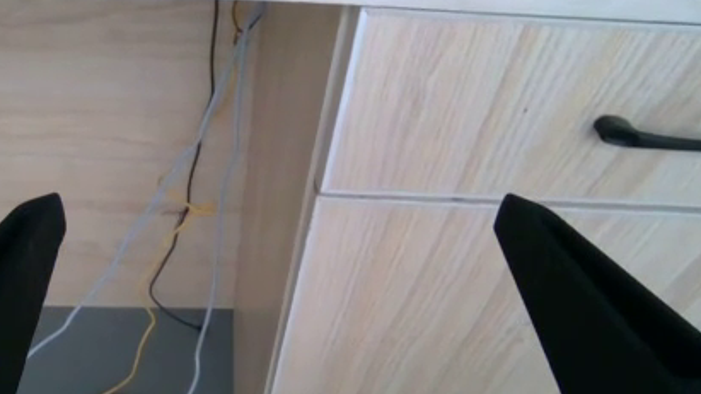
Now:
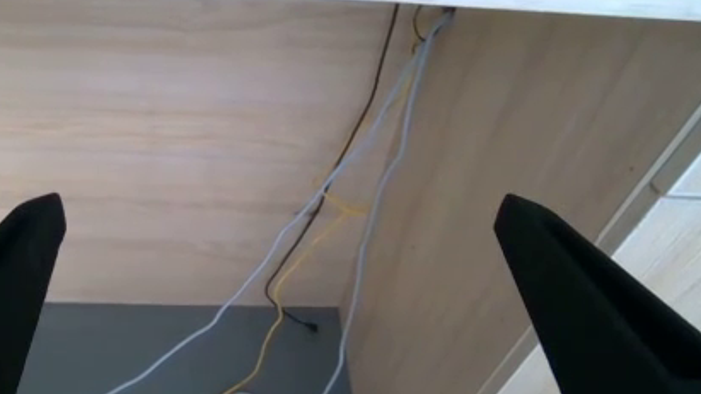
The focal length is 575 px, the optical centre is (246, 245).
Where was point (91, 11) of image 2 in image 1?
out of view
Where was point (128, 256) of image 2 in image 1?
hidden
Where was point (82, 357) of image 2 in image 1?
out of view
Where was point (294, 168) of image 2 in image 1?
[151, 166]
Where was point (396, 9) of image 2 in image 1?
[216, 2]
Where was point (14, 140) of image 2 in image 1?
out of view
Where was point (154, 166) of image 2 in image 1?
[8, 165]
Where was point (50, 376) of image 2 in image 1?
out of view
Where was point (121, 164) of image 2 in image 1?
out of view
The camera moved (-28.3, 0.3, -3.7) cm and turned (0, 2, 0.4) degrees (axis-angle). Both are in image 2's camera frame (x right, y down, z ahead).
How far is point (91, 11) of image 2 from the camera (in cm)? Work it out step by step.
Same point in image 1: out of view, so can't triangulate
Depth by eye ≈ 80.3 cm
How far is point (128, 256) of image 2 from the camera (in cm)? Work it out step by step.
Same point in image 1: hidden, so can't triangulate
Depth by eye ≈ 116.7 cm
